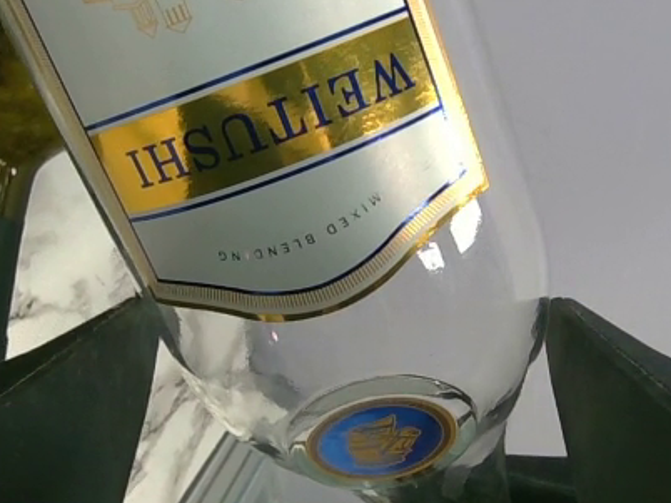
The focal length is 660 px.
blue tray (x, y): not in frame
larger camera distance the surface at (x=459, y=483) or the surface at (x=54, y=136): the surface at (x=54, y=136)
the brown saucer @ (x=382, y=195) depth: not in frame
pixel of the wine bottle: (x=261, y=20)
